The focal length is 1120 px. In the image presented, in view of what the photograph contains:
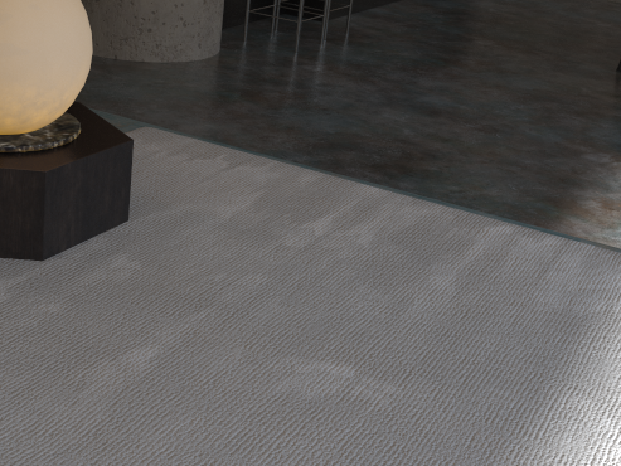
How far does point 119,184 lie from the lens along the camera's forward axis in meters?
2.94

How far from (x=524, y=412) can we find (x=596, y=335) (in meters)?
0.49

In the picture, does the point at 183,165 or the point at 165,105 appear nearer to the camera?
the point at 183,165

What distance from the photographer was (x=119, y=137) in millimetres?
2945

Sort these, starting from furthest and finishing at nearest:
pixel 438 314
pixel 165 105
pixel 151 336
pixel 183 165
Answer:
pixel 165 105 → pixel 183 165 → pixel 438 314 → pixel 151 336

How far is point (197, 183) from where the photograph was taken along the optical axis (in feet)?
11.1

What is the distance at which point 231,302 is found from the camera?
261 centimetres

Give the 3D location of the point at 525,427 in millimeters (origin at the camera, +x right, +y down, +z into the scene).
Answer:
(432, 390, 2237)

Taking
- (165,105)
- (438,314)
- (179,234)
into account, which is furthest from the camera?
(165,105)

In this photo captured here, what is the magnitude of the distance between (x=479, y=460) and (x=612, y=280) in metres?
1.10

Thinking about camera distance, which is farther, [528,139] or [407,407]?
[528,139]

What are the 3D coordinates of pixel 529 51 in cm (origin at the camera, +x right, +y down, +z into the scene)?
(165, -137, 835)

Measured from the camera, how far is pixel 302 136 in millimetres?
5569

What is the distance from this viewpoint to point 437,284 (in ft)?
9.43

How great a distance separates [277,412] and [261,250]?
81cm

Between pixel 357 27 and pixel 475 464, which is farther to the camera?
pixel 357 27

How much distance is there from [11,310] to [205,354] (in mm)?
451

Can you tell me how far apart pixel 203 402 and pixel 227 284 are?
22.1 inches

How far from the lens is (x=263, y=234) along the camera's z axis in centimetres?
304

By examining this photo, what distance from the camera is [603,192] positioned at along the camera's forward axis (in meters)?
5.29

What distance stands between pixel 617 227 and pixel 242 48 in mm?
3232

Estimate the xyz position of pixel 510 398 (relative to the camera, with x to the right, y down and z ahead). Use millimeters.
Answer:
(420, 347, 2339)

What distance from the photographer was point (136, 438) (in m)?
2.05
